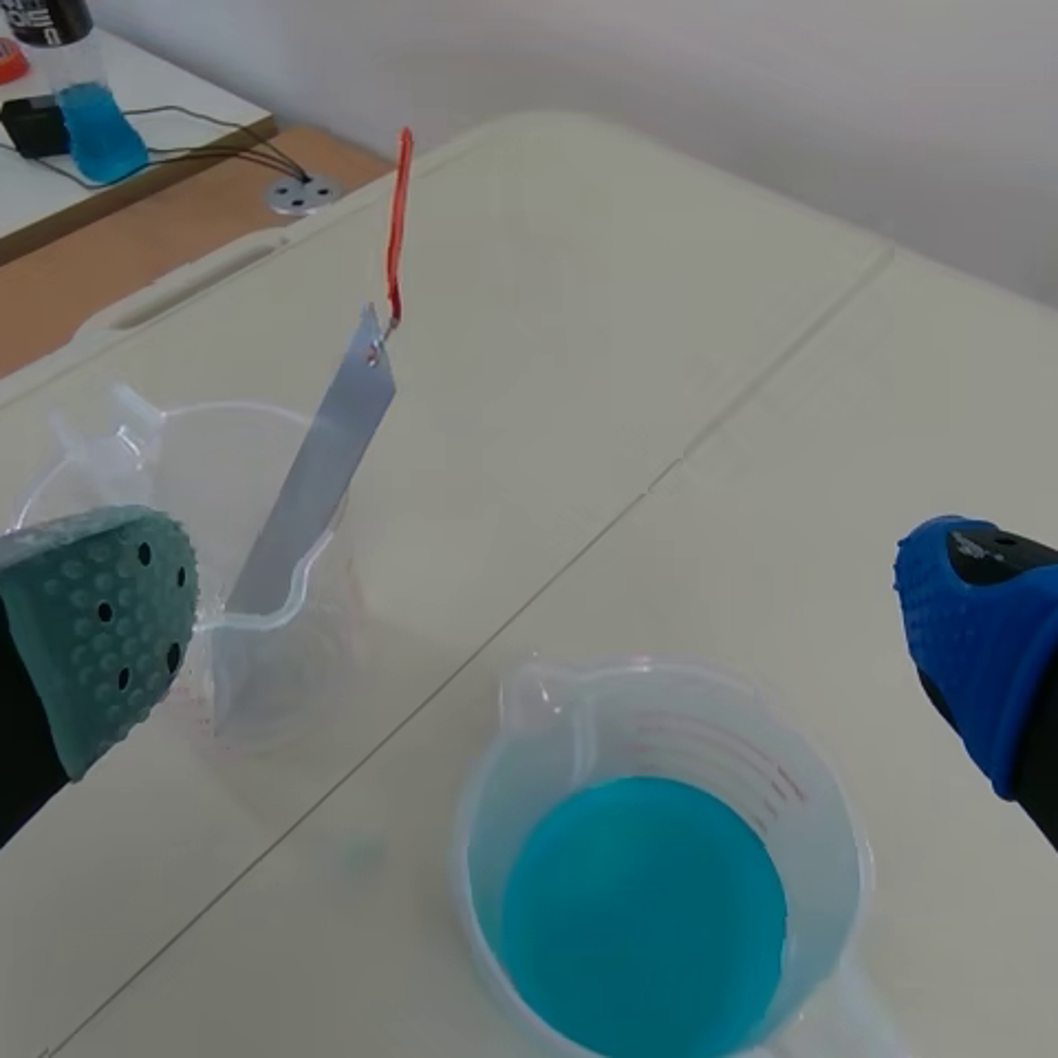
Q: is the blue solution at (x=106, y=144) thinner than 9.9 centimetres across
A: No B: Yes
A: B: Yes
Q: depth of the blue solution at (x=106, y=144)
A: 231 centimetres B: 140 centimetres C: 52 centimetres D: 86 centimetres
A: D: 86 centimetres
